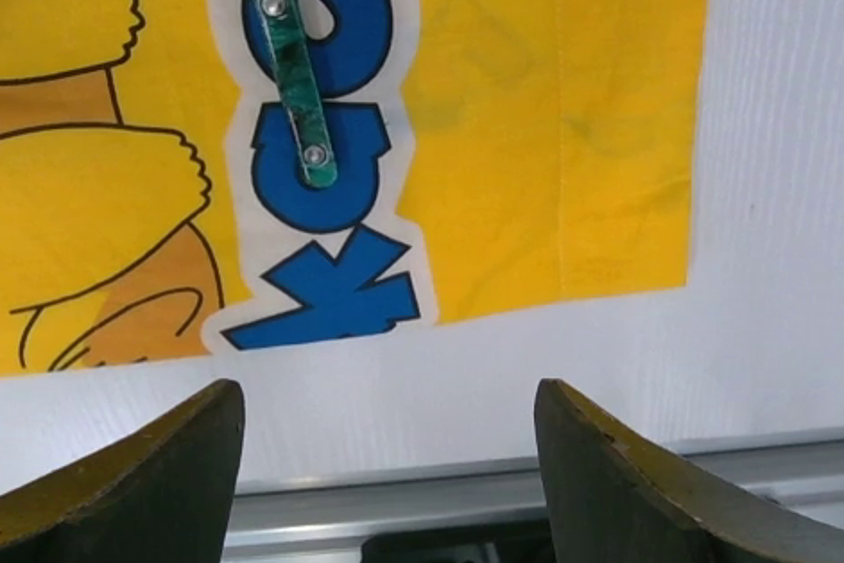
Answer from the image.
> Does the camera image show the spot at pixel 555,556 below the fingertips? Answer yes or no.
Yes.
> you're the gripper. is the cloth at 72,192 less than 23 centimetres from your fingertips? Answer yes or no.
Yes.
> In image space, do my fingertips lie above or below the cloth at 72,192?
Below.
